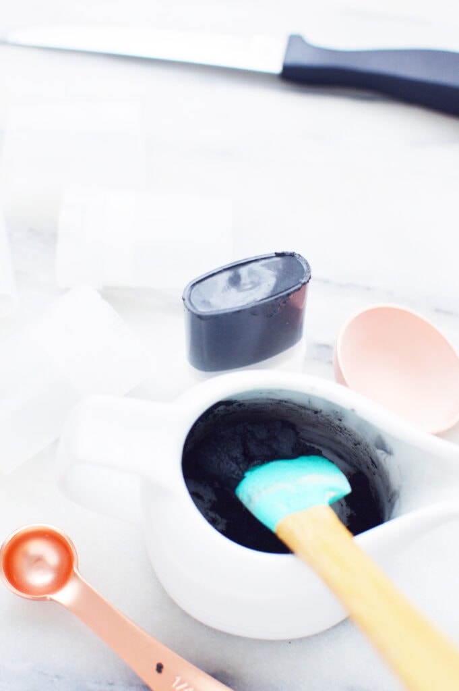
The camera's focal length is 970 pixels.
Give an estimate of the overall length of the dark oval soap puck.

1.8 inches

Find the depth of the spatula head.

10.5 inches

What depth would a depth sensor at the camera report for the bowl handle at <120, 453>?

9.5 inches

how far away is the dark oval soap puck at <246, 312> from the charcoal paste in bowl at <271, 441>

1.6 inches

